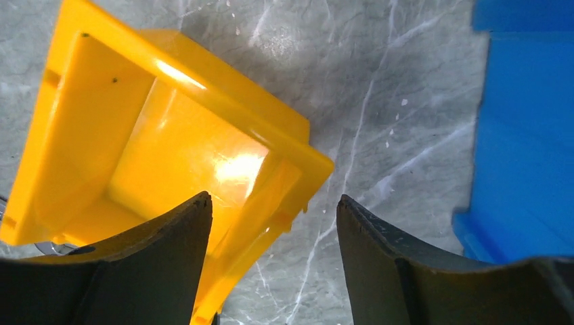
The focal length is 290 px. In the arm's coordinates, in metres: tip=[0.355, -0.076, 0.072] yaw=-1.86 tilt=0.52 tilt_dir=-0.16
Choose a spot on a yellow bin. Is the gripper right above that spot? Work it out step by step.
Yellow bin: pixel (158, 128)
Going straight down, the gripper lands at: (274, 198)
Offset right in the image ≈ -0.088 m
Offset up in the image ≈ 0.020 m
Image right, in the arm's axes = (cos(yaw), sin(yaw)) = (cos(-1.86), sin(-1.86)) = (-0.285, -0.958)
Image up, in the arm's axes = (-sin(yaw), cos(yaw)) = (0.958, -0.285)
Move = offset right × image right + offset up × image up = -0.088 × (-0.285, -0.958) + 0.020 × (0.958, -0.285) = (0.044, 0.079) m
Target = tip + move = (0.355, -0.076) + (0.044, 0.079) = (0.399, 0.003) m
Distance to move = √(0.044² + 0.079²) = 0.090 m
Lined up (within 0.02 m)? 0.090 ≥ 0.02, so no
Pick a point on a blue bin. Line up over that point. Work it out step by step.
Blue bin: pixel (515, 227)
Going straight down, the gripper lands at: (274, 198)
Offset right in the image ≈ 0.126 m
Offset up in the image ≈ -0.014 m
Image right, in the arm's axes = (cos(yaw), sin(yaw)) = (cos(-1.86), sin(-1.86)) = (-0.285, -0.958)
Image up, in the arm's axes = (-sin(yaw), cos(yaw)) = (0.958, -0.285)
Move = offset right × image right + offset up × image up = 0.126 × (-0.285, -0.958) + (-0.014) × (0.958, -0.285) = (-0.049, -0.117) m
Target = tip + move = (0.355, -0.076) + (-0.049, -0.117) = (0.306, -0.193) m
Distance to move = √((-0.049)² + (-0.117)²) = 0.127 m
Lined up to begin with (within 0.02 m)? 0.127 ≥ 0.02, so no
